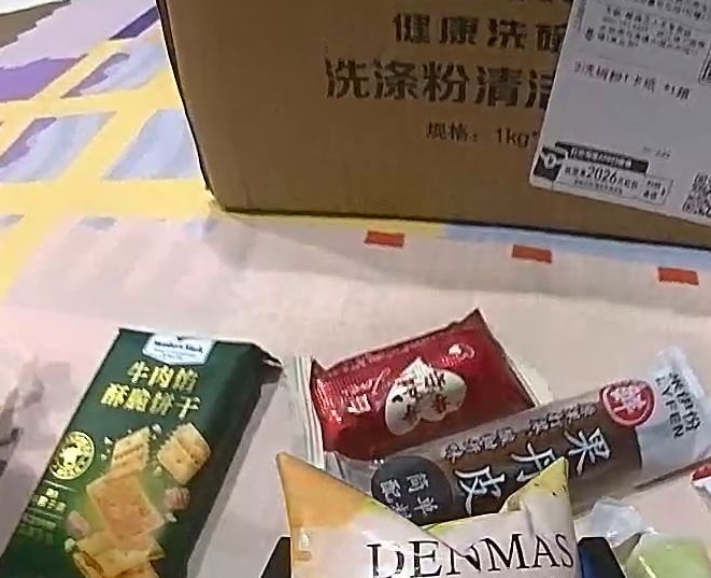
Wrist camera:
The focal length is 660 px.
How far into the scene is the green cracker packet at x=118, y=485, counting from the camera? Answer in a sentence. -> The distance from the camera to the green cracker packet at x=118, y=485 is 151 millimetres.
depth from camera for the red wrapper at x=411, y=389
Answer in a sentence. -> The red wrapper at x=411, y=389 lies at roughly 157 millimetres from the camera.
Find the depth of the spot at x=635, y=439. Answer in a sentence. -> The spot at x=635, y=439 has a depth from the camera of 144 millimetres.
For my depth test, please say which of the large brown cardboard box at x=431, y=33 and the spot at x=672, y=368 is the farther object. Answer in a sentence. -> For the large brown cardboard box at x=431, y=33 versus the spot at x=672, y=368, the deeper object is the large brown cardboard box at x=431, y=33.
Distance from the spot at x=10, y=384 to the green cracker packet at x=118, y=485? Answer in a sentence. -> The straight-line distance between the green cracker packet at x=118, y=485 and the spot at x=10, y=384 is 73 millimetres.
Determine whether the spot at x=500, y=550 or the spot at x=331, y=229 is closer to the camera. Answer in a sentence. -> In this photo, of the spot at x=500, y=550 and the spot at x=331, y=229, the one closer to the camera is the spot at x=500, y=550.
